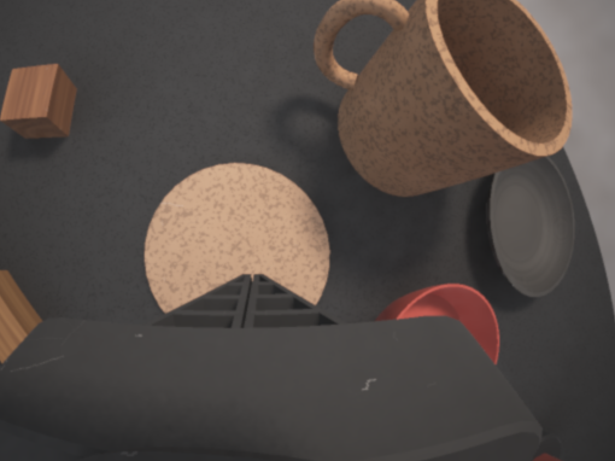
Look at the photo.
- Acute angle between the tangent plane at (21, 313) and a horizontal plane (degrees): 90°
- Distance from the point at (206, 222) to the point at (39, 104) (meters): 0.111 m
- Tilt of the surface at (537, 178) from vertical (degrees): 51°
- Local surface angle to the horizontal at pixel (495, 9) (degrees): 90°
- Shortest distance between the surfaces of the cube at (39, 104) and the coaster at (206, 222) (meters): 0.072 m
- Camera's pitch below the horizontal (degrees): 74°
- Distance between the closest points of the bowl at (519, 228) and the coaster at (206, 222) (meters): 0.105 m
